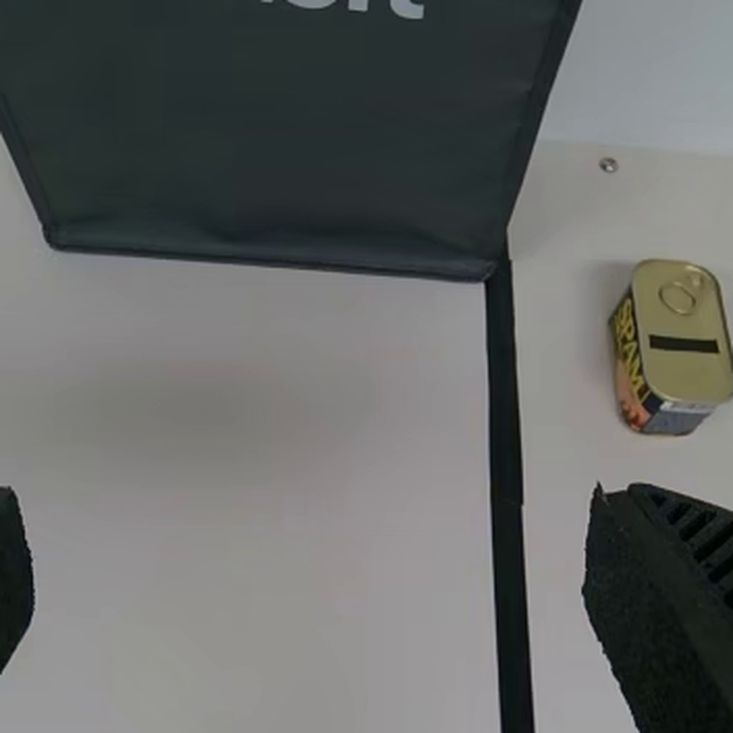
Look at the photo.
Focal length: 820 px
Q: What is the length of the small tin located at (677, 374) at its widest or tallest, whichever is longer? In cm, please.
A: 10.6 cm
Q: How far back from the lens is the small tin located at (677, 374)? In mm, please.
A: 463 mm
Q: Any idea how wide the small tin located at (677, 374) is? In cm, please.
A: 6.5 cm
